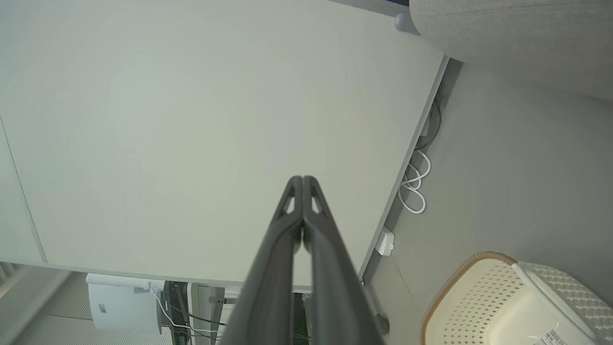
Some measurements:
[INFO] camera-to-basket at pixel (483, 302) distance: 43.4 centimeters
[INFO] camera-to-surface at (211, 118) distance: 62.2 centimeters
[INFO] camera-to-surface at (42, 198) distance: 67.2 centimeters
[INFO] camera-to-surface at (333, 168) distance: 72.1 centimeters
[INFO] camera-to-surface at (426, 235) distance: 70.2 centimeters
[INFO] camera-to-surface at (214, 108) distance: 61.2 centimeters
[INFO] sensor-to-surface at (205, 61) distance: 56.2 centimeters
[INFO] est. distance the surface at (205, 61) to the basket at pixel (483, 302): 79.1 centimeters
